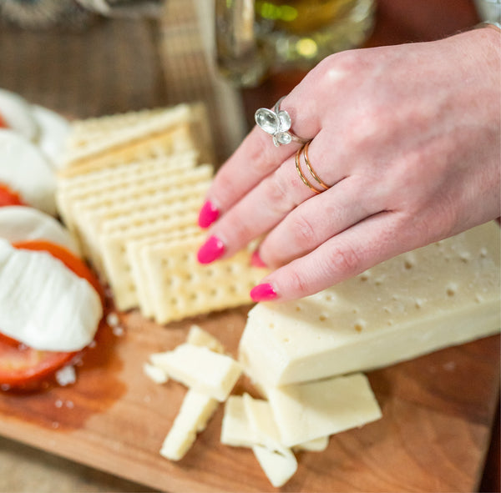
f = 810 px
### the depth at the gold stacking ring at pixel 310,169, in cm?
About 29.0 cm

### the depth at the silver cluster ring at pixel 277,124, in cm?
About 29.0 cm

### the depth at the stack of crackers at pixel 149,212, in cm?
About 36.4 cm

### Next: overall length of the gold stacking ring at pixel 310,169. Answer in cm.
About 1.7 cm

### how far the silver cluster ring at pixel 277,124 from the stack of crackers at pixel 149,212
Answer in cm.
About 9.7 cm

